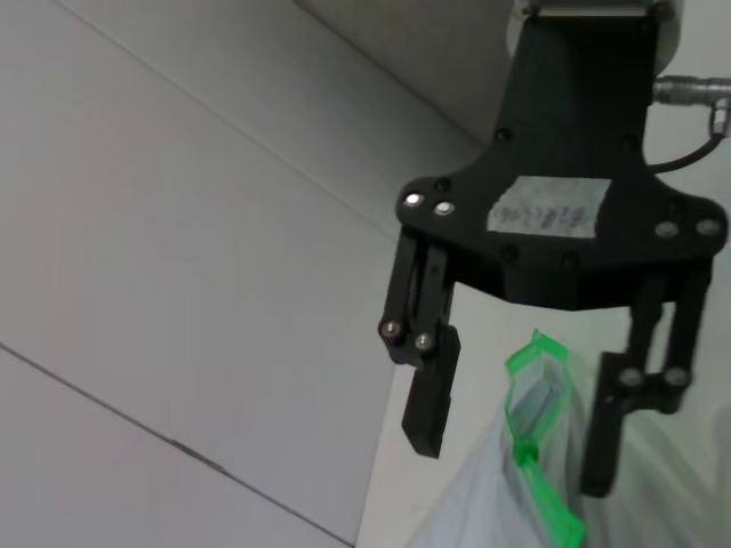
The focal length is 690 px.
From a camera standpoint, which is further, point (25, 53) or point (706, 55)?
point (25, 53)

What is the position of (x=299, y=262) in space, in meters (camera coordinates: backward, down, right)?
(-0.705, -0.015, -0.059)

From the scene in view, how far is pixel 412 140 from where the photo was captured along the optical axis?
3.343ft

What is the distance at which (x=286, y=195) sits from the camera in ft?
2.468

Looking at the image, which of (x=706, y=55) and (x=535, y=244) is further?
(x=706, y=55)

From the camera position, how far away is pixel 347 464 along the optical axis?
0.592 meters

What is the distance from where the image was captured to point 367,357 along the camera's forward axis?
686 mm

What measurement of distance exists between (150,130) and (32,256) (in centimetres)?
20.3

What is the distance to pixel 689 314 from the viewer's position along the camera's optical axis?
174 mm

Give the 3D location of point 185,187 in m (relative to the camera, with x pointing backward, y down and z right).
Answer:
(-0.661, -0.085, -0.163)

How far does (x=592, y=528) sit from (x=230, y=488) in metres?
0.281

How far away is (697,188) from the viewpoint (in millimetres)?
415

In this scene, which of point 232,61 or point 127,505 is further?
point 232,61

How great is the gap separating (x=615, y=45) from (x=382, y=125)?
2.582 feet

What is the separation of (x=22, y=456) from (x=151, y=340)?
0.429 ft

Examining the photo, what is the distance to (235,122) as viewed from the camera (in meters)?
0.769

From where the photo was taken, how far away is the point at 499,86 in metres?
1.106
